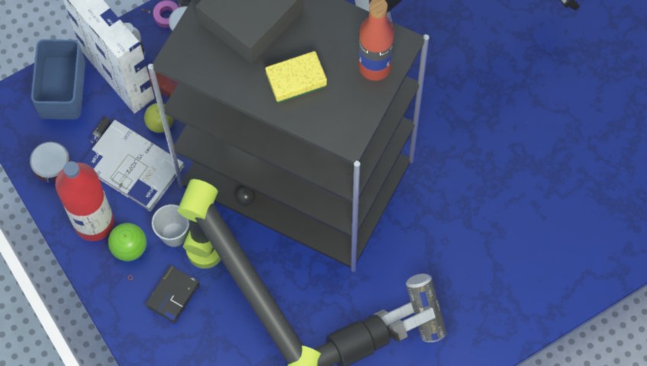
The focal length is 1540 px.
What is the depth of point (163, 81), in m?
3.42
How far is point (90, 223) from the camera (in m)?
3.22
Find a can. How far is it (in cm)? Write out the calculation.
Location: (49, 160)
Endpoints: (36, 175), (60, 144)
Apparent span = sqrt((60 - 36)^2 + (175 - 144)^2) = 39 px
Actual span ≈ 8.7 cm
Distance from the camera = focal length * actual span / apparent span = 1540 * 8.7 / 39 = 343.5 cm
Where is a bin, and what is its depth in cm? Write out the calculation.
Location: (58, 78)
Endpoints: (54, 118), (61, 39)
Apparent span = sqrt((61 - 54)^2 + (118 - 39)^2) = 79 px
Actual span ≈ 17.7 cm
Distance from the camera = focal length * actual span / apparent span = 1540 * 17.7 / 79 = 345.0 cm
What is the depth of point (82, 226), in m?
3.23
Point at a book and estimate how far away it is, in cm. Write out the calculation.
Location: (132, 165)
Endpoints: (97, 142), (167, 187)
Apparent span = sqrt((167 - 97)^2 + (187 - 142)^2) = 83 px
Actual span ≈ 18.9 cm
Distance from the camera = focal length * actual span / apparent span = 1540 * 18.9 / 83 = 350.7 cm
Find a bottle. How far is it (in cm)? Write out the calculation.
Location: (376, 43)
Endpoints: (359, 39), (393, 40)
Apparent span = sqrt((393 - 359)^2 + (40 - 39)^2) = 34 px
Actual span ≈ 5.8 cm
Distance from the camera = focal length * actual span / apparent span = 1540 * 5.8 / 34 = 262.7 cm
